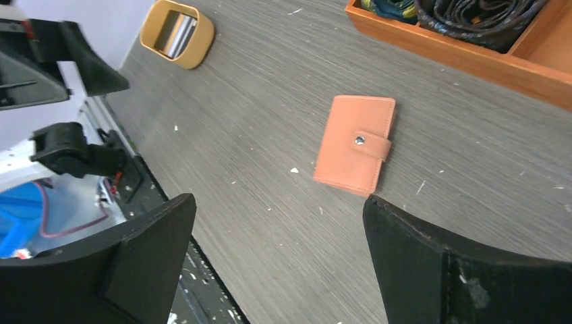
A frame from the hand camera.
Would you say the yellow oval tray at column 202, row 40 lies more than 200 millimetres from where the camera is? yep
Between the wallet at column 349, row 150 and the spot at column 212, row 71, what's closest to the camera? the wallet at column 349, row 150
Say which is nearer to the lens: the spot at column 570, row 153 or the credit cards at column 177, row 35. the spot at column 570, row 153
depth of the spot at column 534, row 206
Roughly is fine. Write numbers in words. two hundred forty-three millimetres
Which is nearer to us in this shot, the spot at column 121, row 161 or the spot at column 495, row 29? the spot at column 495, row 29
